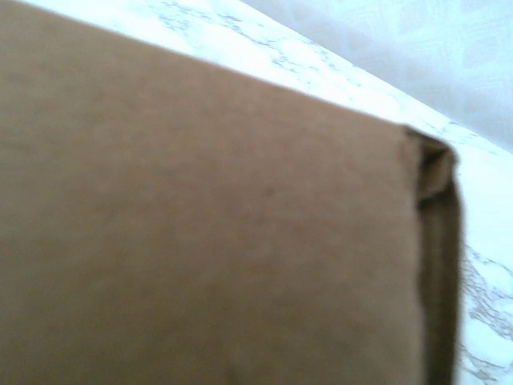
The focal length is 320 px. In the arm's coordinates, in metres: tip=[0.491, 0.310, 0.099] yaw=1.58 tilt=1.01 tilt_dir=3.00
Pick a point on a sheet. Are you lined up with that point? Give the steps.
Sheet: at (225, 32)
Spot straight below the gripper: (222, 347)
Gap right in the image: about -0.015 m
Gap up in the image: about 0.255 m
Image right, in the arm's axes = (cos(yaw), sin(yaw)) = (cos(1.58), sin(1.58)) = (-0.009, 1.000)
Image up, in the arm's axes = (-sin(yaw), cos(yaw)) = (-1.000, -0.009)
Move = gap right * image right + gap up * image up = -0.015 * (-0.009, 1.000) + 0.255 * (-1.000, -0.009) = (-0.255, -0.017) m
Target = tip + move = (0.491, 0.310) + (-0.255, -0.017) = (0.236, 0.293) m
Length of the move = sqrt((-0.255)^2 + (-0.017)^2) = 0.256 m
Lined up (within 0.02 m)? 0.256 >= 0.02, so no
